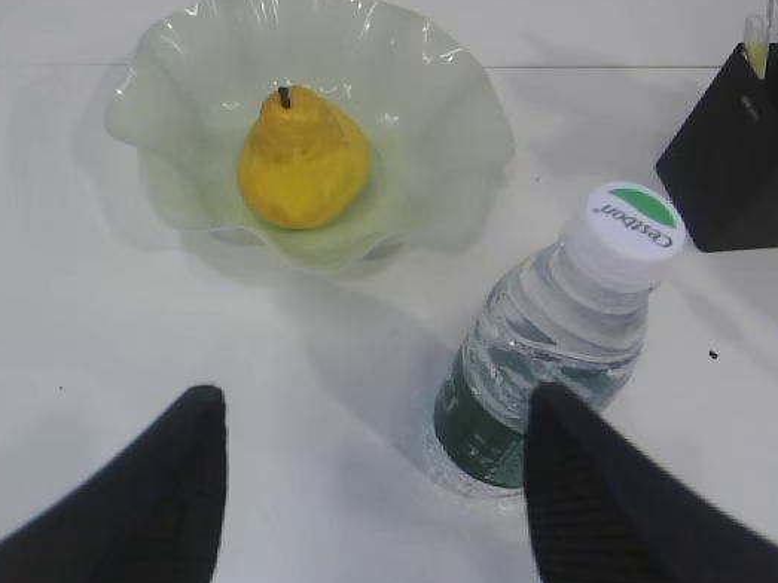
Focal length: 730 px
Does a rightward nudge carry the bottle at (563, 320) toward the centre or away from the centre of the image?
away from the centre
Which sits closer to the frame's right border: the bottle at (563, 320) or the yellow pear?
the bottle
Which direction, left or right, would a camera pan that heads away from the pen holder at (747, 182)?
left
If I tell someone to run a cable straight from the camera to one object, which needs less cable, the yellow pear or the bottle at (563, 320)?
the bottle
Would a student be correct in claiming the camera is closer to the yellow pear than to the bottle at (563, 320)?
no
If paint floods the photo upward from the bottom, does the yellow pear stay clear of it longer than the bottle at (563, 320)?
yes
